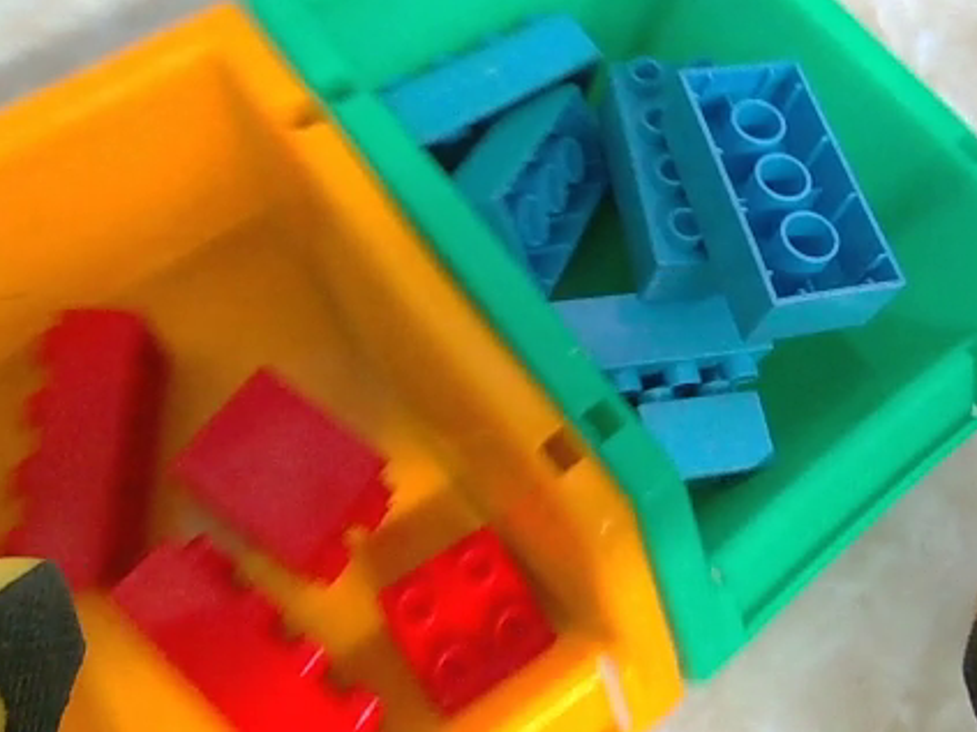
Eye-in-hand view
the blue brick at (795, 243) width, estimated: 3.4cm
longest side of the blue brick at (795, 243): 6.7cm
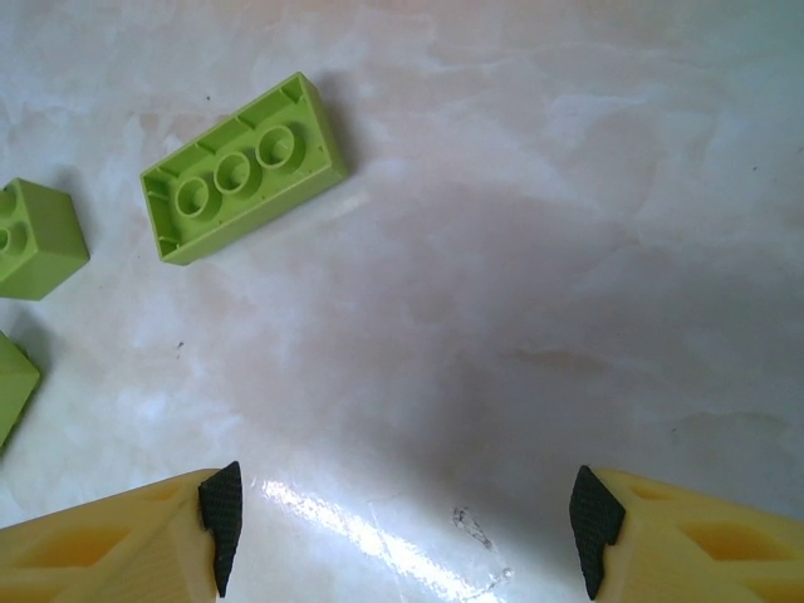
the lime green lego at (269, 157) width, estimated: 3.3cm
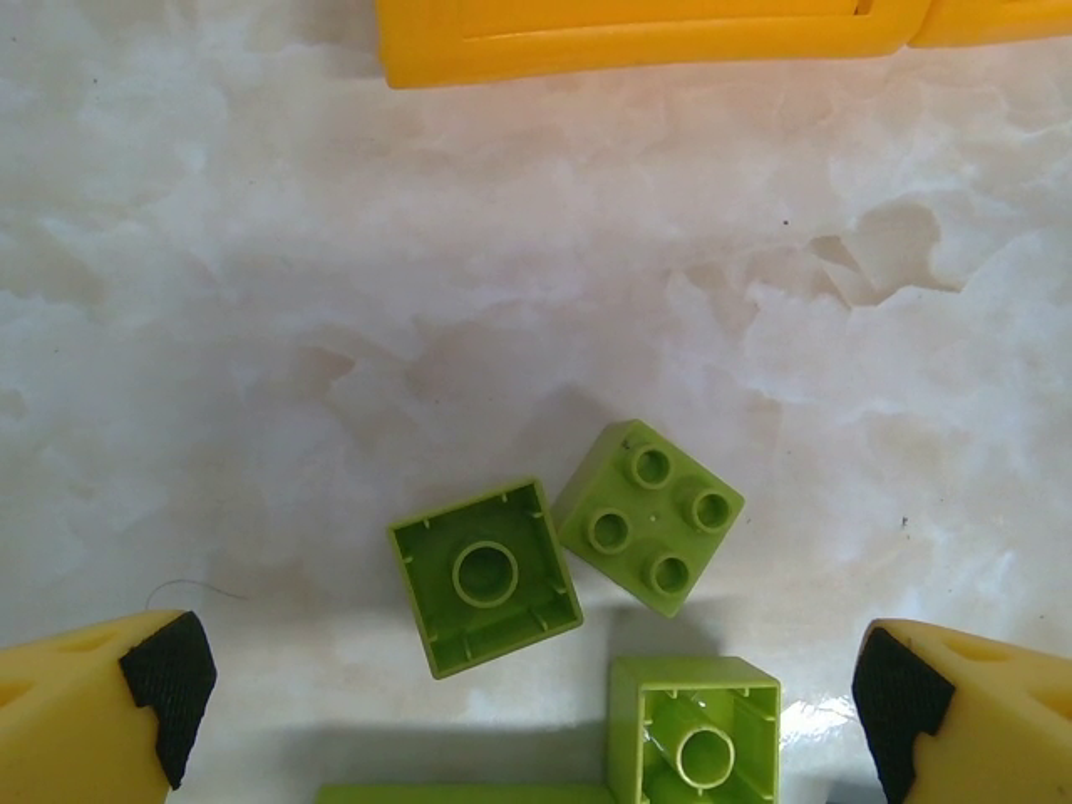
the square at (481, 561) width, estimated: 3.1cm
